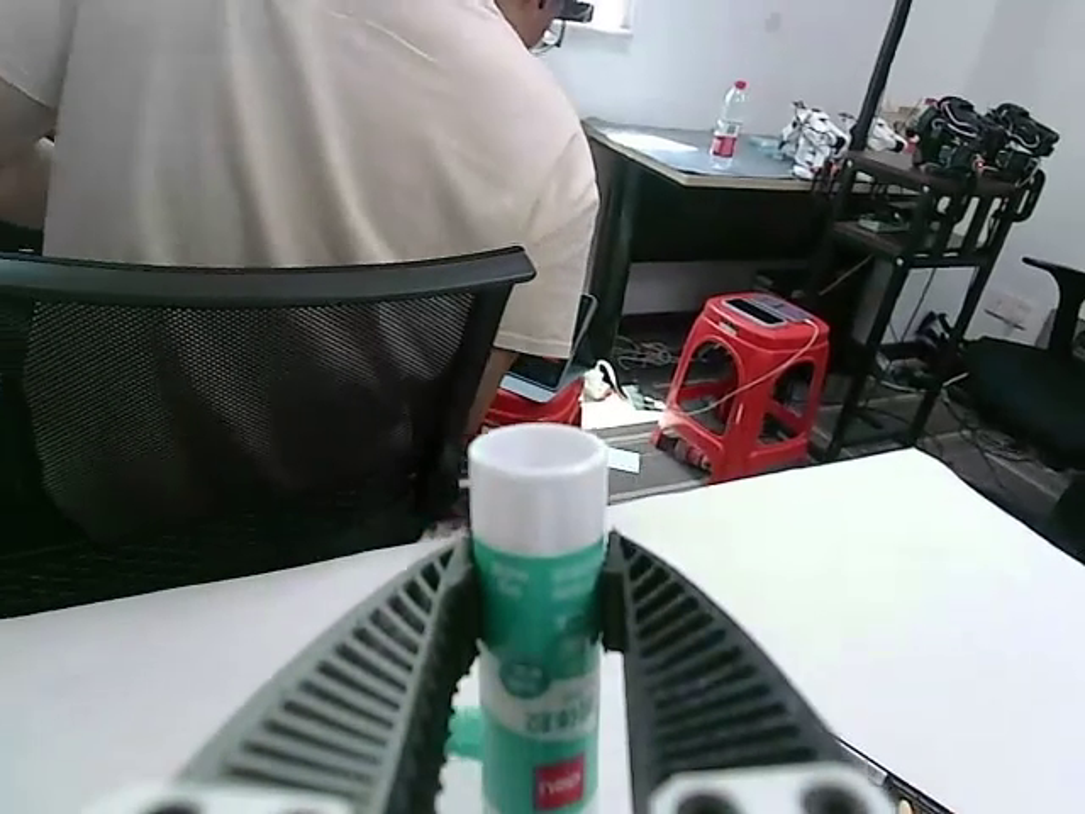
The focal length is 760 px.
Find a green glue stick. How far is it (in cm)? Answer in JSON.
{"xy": [536, 473], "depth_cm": 11.0}
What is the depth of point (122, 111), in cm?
50.2
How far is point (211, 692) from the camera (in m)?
0.423
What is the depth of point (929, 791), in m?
0.394
